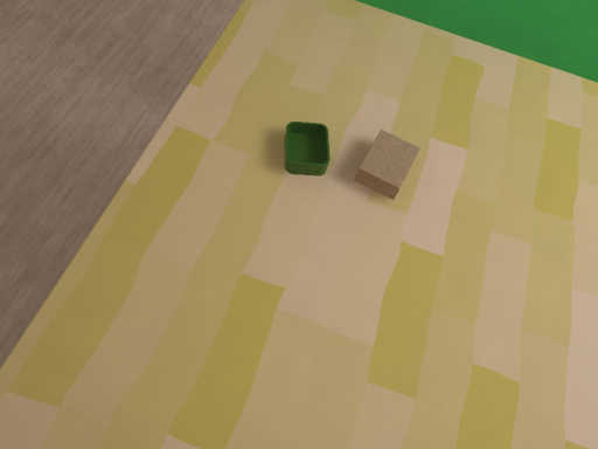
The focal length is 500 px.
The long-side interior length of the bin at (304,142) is 2.7 inches.
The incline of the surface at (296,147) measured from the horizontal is 0°.
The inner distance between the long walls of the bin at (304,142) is 2.1 inches.
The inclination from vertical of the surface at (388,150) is 90°.
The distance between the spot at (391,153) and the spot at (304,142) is 4.9 inches.
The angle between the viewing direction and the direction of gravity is 30°.
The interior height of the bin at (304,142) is 0.8 inches.
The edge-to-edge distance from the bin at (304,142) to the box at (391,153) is 1.6 inches.
